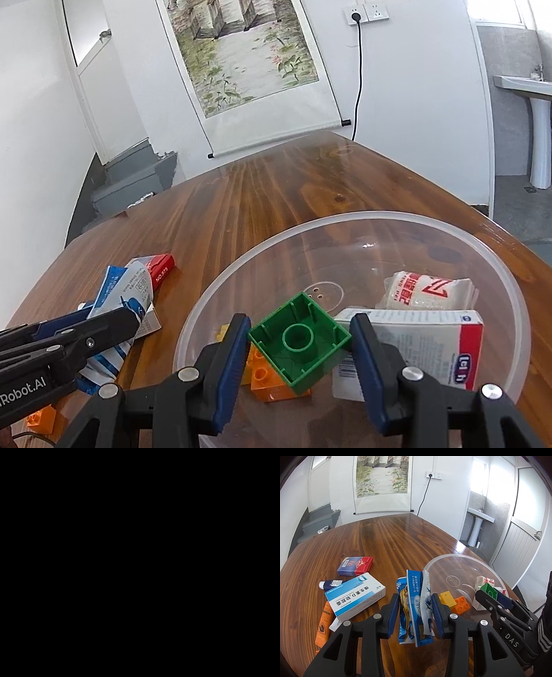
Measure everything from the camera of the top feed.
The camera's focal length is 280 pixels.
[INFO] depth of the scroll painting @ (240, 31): 107.2 cm
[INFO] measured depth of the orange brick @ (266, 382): 14.1 cm
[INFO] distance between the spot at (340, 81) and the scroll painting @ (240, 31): 53.1 cm
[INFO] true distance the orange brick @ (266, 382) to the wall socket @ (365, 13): 120.1 cm
